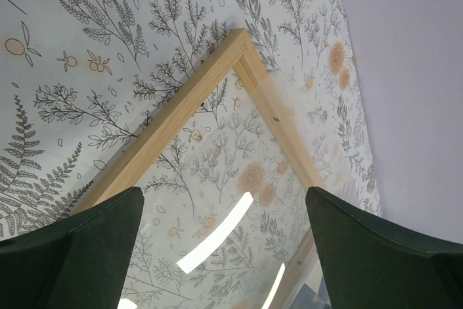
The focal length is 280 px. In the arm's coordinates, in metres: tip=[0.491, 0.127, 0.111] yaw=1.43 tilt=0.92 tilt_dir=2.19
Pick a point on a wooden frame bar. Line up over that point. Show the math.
Wooden frame bar: at (235, 55)
Spot straight below the gripper: (145, 154)
Offset right in the picture ≈ 0.082 m
Offset up in the picture ≈ 0.071 m
Picture right, in the arm's axes = (cos(yaw), sin(yaw)) = (cos(1.43), sin(1.43)) = (0.140, 0.990)
Picture up, in the arm's axes = (-sin(yaw), cos(yaw)) = (-0.990, 0.140)
Move = offset right · picture right + offset up · picture up = 0.082 · (0.140, 0.990) + 0.071 · (-0.990, 0.140) = (-0.059, 0.091) m
Target = tip + move = (0.491, 0.127) + (-0.059, 0.091) = (0.432, 0.218) m
Distance to move = √((-0.059)² + 0.091²) = 0.108 m
Lined up to begin with (within 0.02 m)? 0.108 ≥ 0.02, so no
